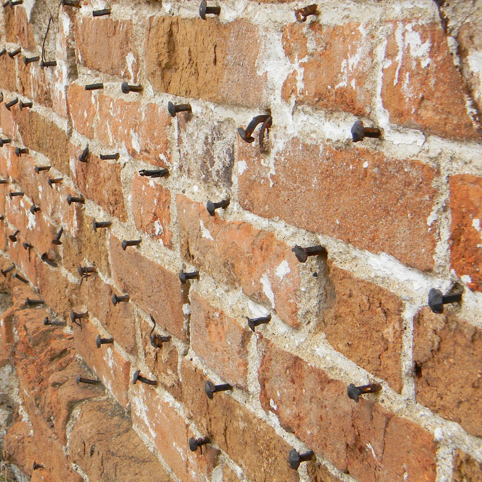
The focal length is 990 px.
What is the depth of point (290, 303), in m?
1.015
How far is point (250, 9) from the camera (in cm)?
103.0
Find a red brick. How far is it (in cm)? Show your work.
Location: (346, 196)
Endpoints: (241, 167), (434, 223)
Span in pixels = sqrt((434 - 241)^2 + (223 - 167)^2) = 201 px
Actual span: about 18.5 cm
Depth = focal length * actual span / span in pixels = 990 * 18.5 / 201 = 91.1 cm
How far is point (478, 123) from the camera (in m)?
0.777
